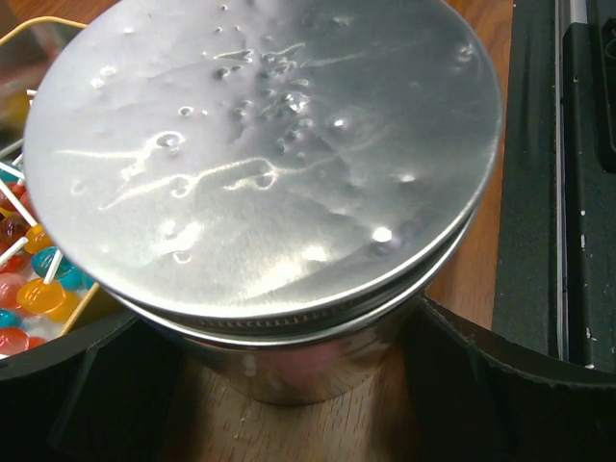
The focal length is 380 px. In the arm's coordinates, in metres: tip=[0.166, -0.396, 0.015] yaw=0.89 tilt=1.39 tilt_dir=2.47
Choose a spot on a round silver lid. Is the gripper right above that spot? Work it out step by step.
Round silver lid: pixel (243, 159)
Spot straight below the gripper: (293, 296)
Offset right in the picture ≈ -0.001 m
Offset up in the picture ≈ -0.012 m, after correcting for the viewing angle (in raw pixels, the point is above the landing spot)
Picture right, in the arm's axes = (cos(yaw), sin(yaw)) = (cos(0.89), sin(0.89)) = (0.629, 0.777)
Picture up, in the arm's axes = (-sin(yaw), cos(yaw)) = (-0.777, 0.629)
Move = offset right × picture right + offset up × picture up = -0.001 × (0.629, 0.777) + (-0.012) × (-0.777, 0.629) = (0.009, -0.008) m
Goal = tip + move = (0.166, -0.396) + (0.009, -0.008) = (0.175, -0.404) m
Length of the move = √(0.009² + (-0.008)²) = 0.012 m
Lined up (within 0.02 m)? 0.012 < 0.02, so yes
